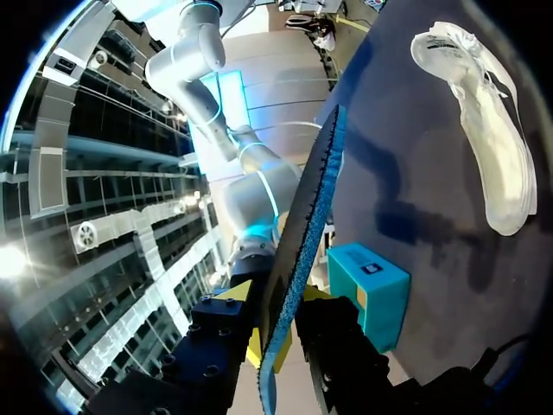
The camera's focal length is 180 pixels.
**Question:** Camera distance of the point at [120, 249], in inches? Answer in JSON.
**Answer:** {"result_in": 119.8}

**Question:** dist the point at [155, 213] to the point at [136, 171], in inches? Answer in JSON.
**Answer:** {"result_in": 55.2}

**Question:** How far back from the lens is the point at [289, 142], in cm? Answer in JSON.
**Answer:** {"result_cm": 213.1}

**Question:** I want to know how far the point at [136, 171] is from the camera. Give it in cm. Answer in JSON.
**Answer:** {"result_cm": 398.8}

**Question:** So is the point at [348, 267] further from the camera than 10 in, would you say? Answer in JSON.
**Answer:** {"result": true}

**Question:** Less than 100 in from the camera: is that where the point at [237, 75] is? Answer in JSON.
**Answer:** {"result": true}

